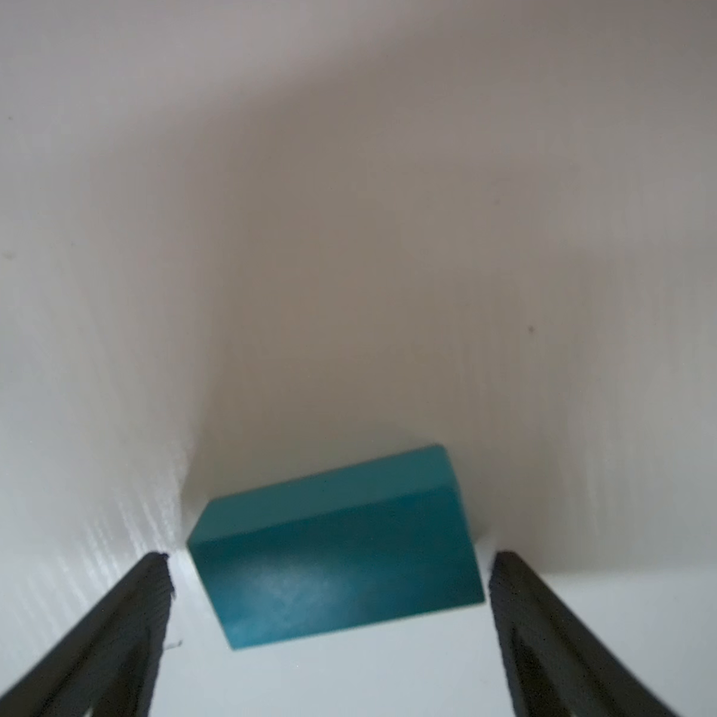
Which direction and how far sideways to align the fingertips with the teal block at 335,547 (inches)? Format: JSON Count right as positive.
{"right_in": 0.1}

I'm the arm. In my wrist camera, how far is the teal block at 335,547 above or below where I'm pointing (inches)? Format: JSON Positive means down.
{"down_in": -0.6}

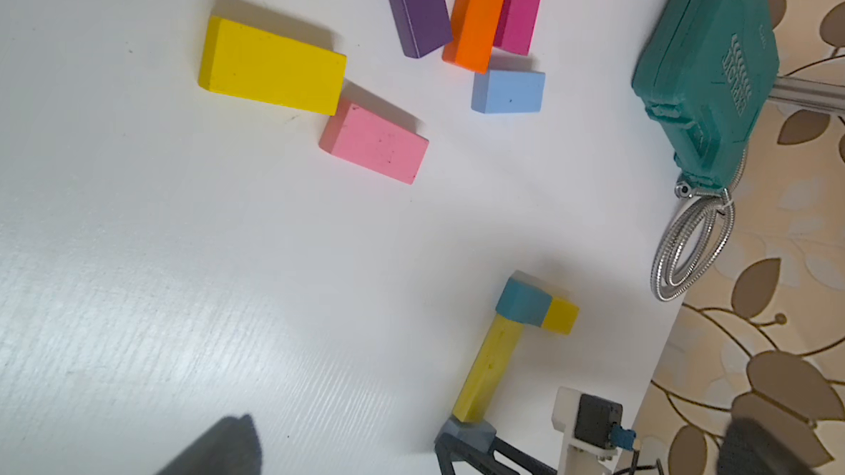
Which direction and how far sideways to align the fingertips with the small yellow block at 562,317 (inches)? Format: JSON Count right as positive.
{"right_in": 2.8}

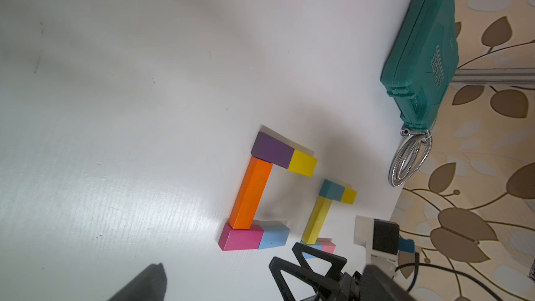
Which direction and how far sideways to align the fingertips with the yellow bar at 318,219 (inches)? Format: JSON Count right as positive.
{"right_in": 4.0}

